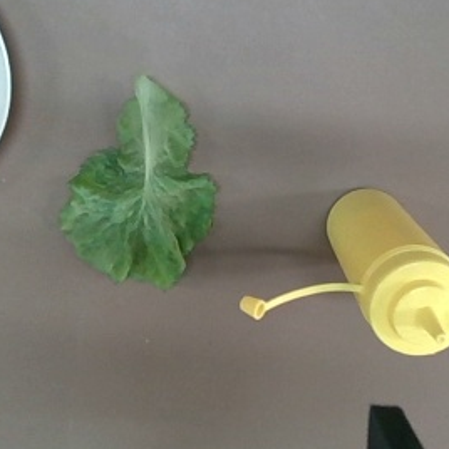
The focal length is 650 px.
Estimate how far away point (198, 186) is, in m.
0.516
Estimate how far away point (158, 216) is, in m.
0.516
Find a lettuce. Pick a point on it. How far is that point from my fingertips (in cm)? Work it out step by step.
Where the fingertips would meet: at (184, 421), depth ~ 16.4 cm
Lettuce: at (134, 215), depth ~ 51.6 cm
Ahead = object depth - fingertip depth = 51.6 - 16.4 = 35.2 cm
Right of the fingertips ~ -6.2 cm
Down from the fingertips ~ -3.6 cm
Distance = sqrt(ahead**2 + right**2 + down**2) = sqrt(35.2**2 + (-6.2)**2 + (-3.6)**2) = 35.9 cm
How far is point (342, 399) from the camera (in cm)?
57.9
